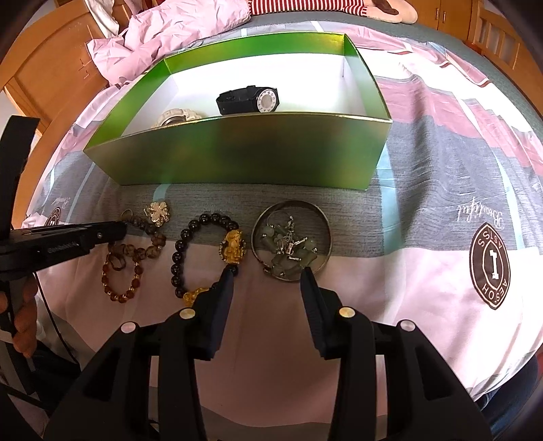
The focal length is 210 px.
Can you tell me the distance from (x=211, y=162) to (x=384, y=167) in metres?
0.149

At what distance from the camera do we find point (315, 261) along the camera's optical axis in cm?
14.2

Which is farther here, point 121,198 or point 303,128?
point 121,198

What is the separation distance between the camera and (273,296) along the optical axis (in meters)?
0.135

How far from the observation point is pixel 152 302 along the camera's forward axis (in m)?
0.144

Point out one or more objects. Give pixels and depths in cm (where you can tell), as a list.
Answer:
- metal dish (323,221): 15.2 cm
- crowded bracelets (203,251)
- round dish (291,237): 15.0 cm

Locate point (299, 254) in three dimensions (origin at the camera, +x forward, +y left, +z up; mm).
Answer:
(142, -22, -23)

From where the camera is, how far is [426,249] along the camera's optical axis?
12.1 centimetres

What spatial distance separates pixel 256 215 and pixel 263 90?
5.25 inches

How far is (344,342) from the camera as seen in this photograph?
0.210 ft

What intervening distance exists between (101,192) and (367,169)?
1.007 ft

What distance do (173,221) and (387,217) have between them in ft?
0.593

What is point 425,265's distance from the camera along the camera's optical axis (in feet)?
0.392

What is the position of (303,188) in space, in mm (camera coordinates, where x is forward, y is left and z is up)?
(166, -29, 27)

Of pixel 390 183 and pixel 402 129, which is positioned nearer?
pixel 390 183

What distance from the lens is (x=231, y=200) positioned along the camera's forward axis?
172mm

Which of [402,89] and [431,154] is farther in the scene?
[402,89]

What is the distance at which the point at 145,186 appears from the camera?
0.199m
